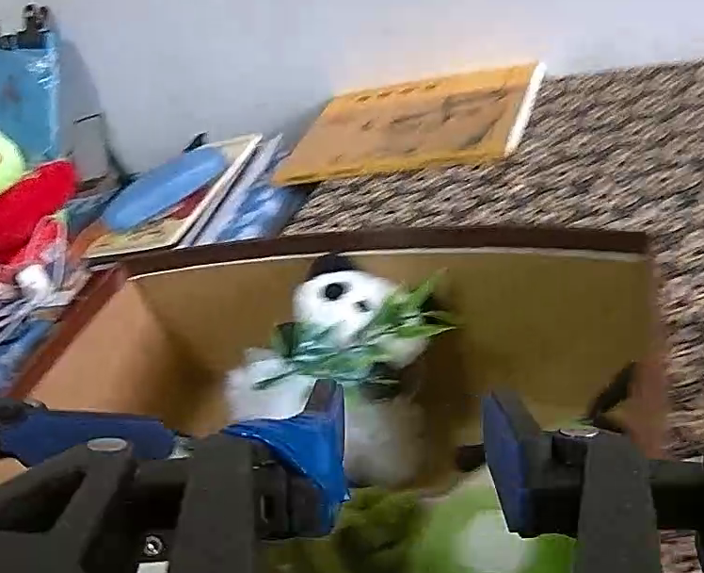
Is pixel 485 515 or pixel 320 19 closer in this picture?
pixel 485 515

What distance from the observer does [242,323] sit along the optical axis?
439 millimetres

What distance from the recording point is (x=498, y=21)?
705mm

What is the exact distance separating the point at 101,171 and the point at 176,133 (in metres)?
0.155

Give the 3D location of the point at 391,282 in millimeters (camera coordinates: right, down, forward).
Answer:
(21, -2, 373)

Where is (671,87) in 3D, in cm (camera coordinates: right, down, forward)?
(30.7, -19.0, 61.0)

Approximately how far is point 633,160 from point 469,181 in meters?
0.145

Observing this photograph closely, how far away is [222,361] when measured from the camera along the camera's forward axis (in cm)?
47.2

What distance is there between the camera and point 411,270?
36.3 centimetres

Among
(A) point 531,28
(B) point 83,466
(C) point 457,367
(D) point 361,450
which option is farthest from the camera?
(A) point 531,28

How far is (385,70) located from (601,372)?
558 mm

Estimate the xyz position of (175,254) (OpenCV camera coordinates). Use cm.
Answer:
(-11.1, -1.9, 43.1)

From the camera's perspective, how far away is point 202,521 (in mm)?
73

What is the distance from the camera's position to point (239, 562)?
0.216ft

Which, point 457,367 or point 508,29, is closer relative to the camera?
point 457,367

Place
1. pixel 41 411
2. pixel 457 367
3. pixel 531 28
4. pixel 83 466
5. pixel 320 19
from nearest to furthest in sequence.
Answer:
pixel 83 466, pixel 41 411, pixel 457 367, pixel 531 28, pixel 320 19

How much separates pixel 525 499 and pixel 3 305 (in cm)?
78.9

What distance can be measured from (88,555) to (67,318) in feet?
1.221

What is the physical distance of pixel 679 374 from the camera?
1.163ft

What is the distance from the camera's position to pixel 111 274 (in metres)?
0.435

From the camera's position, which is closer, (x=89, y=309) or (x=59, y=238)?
(x=89, y=309)

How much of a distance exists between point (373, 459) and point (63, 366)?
0.197 metres

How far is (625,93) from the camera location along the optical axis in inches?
24.94
